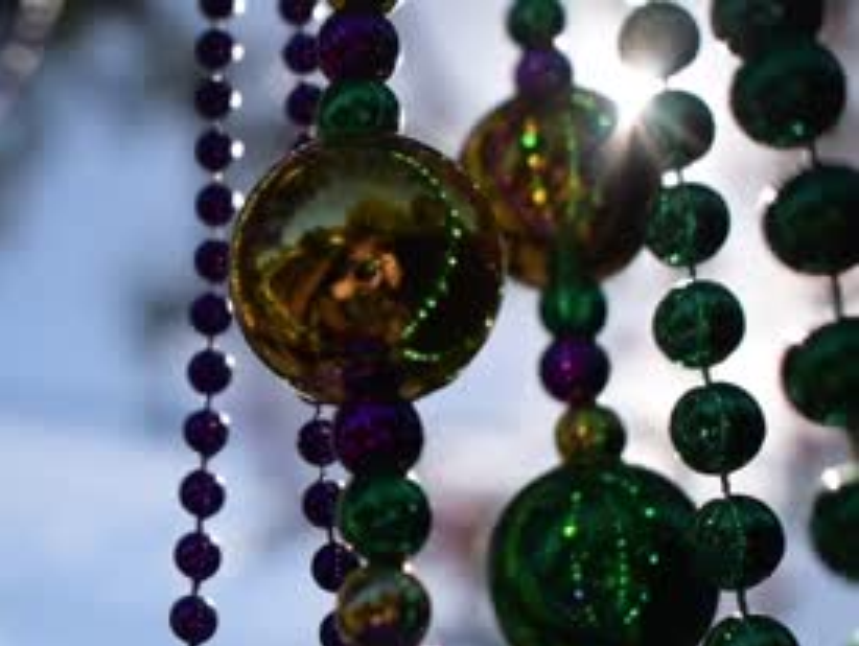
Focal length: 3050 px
viewer distance to the small round bead near column 788, row 95	42.8cm
viewer distance to the spot at column 409, row 293	42.3cm
viewer distance to the iridescent green bead near column 600, row 575	45.9cm
viewer distance to the spot at column 531, row 111	55.0cm
viewer distance to the spot at column 365, row 631	41.5cm
